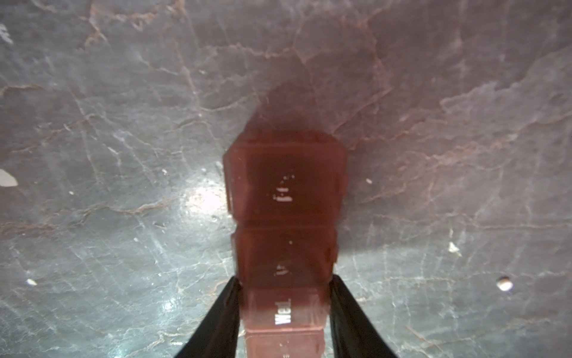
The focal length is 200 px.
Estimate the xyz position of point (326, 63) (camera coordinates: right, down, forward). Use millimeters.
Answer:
(16, -38, 74)

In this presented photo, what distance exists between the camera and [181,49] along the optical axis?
72 millimetres

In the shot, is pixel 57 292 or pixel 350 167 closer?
pixel 350 167

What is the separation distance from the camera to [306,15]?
0.07 metres

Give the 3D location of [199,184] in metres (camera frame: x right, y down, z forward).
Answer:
(-0.038, 0.005, 0.092)

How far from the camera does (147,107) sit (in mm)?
79

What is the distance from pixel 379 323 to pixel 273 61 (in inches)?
6.09

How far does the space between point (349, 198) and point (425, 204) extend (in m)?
0.04

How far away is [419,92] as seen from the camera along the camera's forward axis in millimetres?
78

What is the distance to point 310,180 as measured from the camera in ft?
0.22

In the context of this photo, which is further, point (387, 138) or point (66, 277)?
point (66, 277)

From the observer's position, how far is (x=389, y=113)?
0.08 meters

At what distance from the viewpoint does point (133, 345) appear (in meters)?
0.14

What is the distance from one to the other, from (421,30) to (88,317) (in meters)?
0.22

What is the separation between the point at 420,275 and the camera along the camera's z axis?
4.46 inches

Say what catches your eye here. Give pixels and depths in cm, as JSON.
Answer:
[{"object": "small round pill", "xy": [504, 283], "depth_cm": 11.6}]

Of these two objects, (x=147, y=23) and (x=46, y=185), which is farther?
(x=46, y=185)

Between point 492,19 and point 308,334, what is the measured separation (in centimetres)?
13.7
